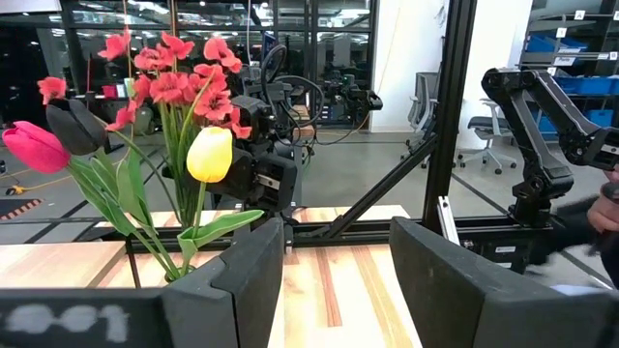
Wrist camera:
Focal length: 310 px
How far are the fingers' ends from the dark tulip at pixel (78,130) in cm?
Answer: 25.9 centimetres.
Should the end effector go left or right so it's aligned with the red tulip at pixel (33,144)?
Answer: Left.
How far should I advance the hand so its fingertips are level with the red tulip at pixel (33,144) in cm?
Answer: 14.7 centimetres.
